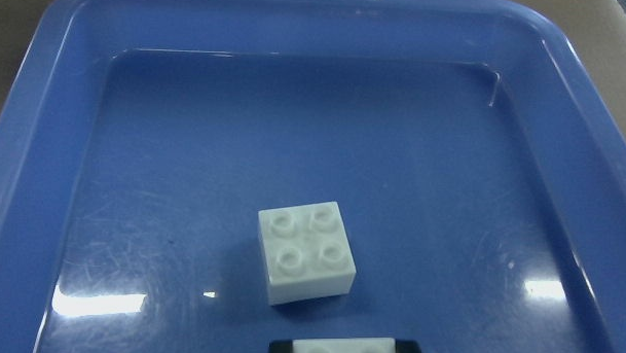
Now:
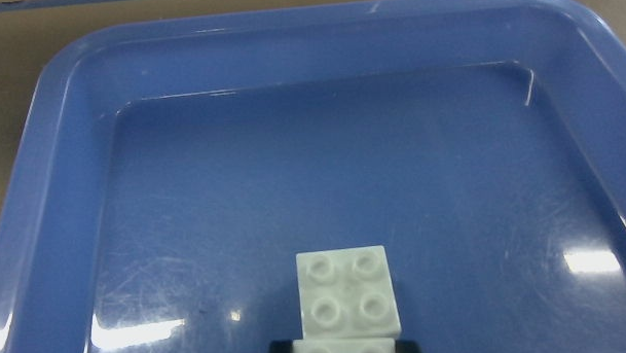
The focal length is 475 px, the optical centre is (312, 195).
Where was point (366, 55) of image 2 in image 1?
[352, 38]
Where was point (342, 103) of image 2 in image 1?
[325, 79]
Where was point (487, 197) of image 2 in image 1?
[442, 177]
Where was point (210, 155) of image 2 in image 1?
[196, 108]
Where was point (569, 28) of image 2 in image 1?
[535, 39]
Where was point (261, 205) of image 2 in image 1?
[238, 158]
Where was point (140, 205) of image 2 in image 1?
[125, 143]
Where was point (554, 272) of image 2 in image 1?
[490, 247]
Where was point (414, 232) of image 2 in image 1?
[373, 199]
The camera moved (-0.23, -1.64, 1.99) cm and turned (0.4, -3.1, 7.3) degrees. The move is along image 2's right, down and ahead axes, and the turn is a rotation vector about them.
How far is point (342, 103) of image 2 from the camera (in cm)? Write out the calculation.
Same point in image 1: (325, 79)
Lens distortion: small
Corrected for the turn = (325, 79) rotated by (-0.4, 3.1, -7.3) degrees = (336, 80)
Parallax in y = 80 - 103 = -23 px
Pixels from centre = 80 - 195 = -115 px
Depth = (focal length * move down - pixels from centre * move ahead) / parallax = (475 * (-1.64) - (-115) * 1.99) / (-23) = (-779 - (-228.85)) / (-23) = -550.15 / (-23) = 23.9 cm
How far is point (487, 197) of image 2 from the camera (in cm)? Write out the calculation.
Same point in image 1: (442, 177)
Lens distortion: small
Corrected for the turn = (442, 177) rotated by (-0.4, 3.1, -7.3) degrees = (467, 162)
Parallax in y = 162 - 197 = -35 px
Pixels from centre = 162 - 195 = -33 px
Depth = (focal length * move down - pixels from centre * move ahead) / parallax = (475 * (-1.64) - (-33) * 1.99) / (-35) = (-779 - (-65.67)) / (-35) = -713.33 / (-35) = 20.4 cm
